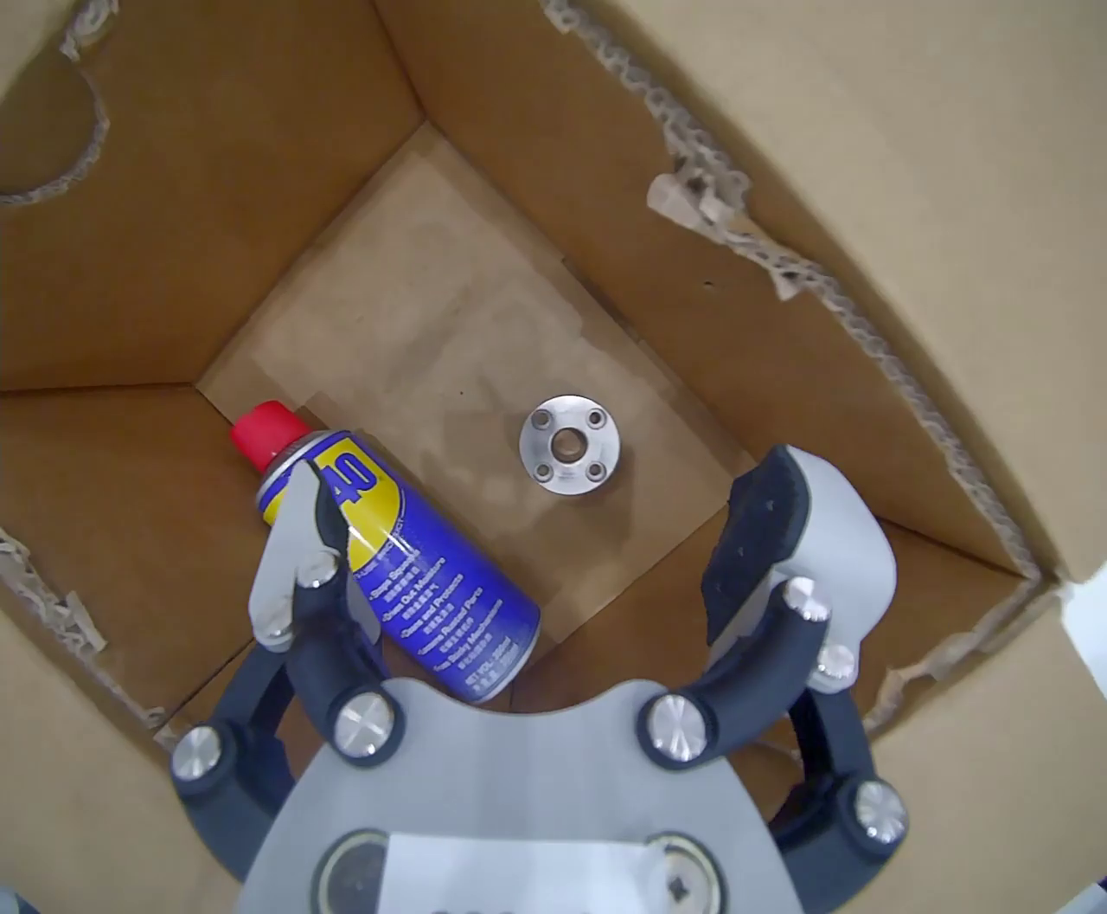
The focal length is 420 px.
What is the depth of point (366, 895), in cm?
4.5
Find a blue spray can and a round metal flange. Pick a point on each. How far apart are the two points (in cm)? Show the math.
Blue spray can: pixel (406, 563), depth ≈ 20.5 cm
Round metal flange: pixel (566, 444), depth ≈ 23.6 cm
Offset in the image plane ≈ 10.0 cm
Depth offset = 23.6 − 20.5 = 3.1 cm
Total distance = √(offset in the image plane² + depth offset²) = √(10.0² + 3.1²) = 10.5 cm
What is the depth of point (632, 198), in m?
0.125
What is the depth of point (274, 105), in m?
0.158
